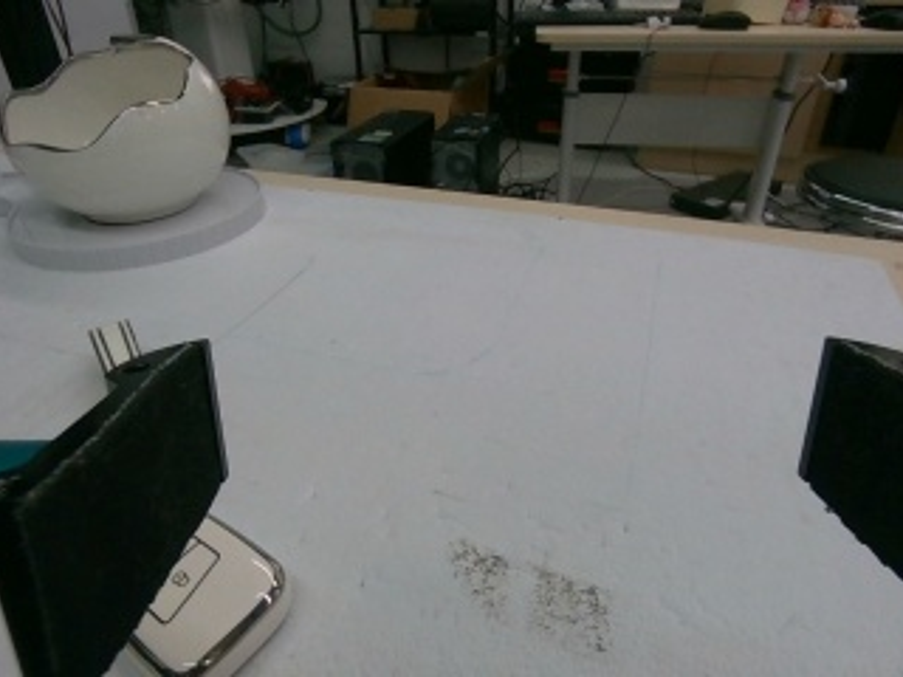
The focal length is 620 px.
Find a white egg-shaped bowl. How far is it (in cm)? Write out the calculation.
Location: (114, 133)
Edge pixels: (12, 163), (223, 110)
Span in pixels = √((223 − 12)² + (163 − 110)²) = 218 px
Real span ≈ 12.7 cm
Distance from the camera = focal length × real span ÷ span in pixels = 620 × 12.7 ÷ 218 = 36.1 cm
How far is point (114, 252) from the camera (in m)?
0.37
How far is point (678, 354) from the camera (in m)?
0.28
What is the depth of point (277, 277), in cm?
35.8
